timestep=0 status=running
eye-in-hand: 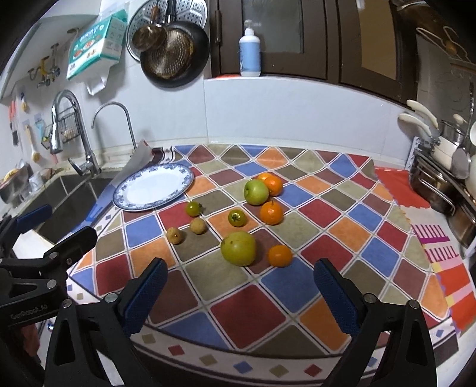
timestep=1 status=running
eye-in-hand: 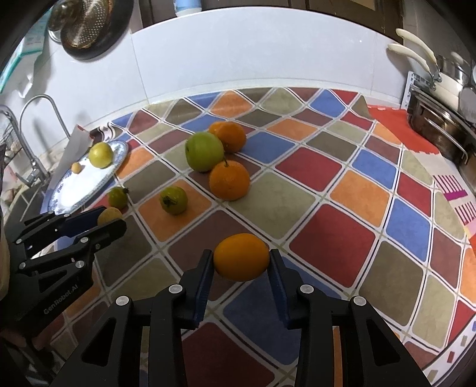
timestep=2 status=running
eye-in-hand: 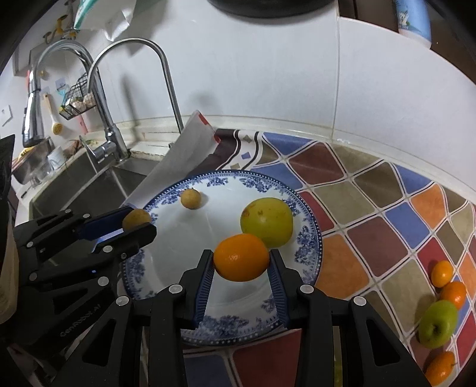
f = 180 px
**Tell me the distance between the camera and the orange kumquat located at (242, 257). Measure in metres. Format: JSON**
{"value_m": 0.102}

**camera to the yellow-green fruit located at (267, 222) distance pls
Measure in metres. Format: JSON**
{"value_m": 0.152}

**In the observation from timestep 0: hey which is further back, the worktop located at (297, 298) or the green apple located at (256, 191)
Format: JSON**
{"value": "green apple"}

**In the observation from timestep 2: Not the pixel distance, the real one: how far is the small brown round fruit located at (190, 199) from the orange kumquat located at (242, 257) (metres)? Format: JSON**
{"value_m": 0.137}

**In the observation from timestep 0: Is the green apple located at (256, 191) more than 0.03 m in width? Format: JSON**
{"value": true}

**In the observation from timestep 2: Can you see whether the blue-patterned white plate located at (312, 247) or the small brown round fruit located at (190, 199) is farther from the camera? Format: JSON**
{"value": "small brown round fruit"}

